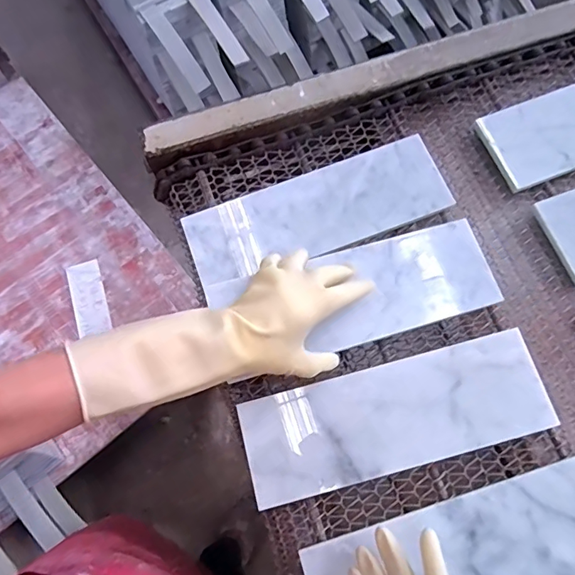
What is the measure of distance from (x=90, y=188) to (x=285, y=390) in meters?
1.037

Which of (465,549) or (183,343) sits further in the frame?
(465,549)

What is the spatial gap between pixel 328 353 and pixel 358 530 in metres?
0.173

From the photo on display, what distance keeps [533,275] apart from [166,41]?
3.073 ft

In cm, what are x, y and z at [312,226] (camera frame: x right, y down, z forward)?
(2.9, -7.2, 55.2)

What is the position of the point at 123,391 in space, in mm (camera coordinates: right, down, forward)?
(-130, 82, 369)

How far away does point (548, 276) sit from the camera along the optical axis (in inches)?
21.09

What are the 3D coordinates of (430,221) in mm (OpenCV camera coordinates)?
(172, -79, 559)

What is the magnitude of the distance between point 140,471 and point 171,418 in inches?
5.95

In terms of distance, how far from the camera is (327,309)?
17.14 inches

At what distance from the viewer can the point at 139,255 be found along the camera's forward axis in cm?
119.6

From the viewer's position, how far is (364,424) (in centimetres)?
47.9

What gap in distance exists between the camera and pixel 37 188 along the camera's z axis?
50.23 inches

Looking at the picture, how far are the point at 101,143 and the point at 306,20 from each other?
81.6 cm

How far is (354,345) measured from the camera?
1.597 ft

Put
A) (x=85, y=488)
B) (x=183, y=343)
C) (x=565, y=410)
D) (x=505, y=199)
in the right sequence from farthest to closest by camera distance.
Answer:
(x=85, y=488) → (x=505, y=199) → (x=565, y=410) → (x=183, y=343)

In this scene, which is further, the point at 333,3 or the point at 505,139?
the point at 333,3

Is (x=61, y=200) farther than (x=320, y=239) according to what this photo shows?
Yes

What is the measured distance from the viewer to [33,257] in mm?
1209

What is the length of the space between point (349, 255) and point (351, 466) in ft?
0.728

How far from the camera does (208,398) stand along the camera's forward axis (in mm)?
1239

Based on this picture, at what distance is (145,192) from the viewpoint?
1.414 m

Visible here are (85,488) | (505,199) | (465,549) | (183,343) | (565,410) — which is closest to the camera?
(183,343)
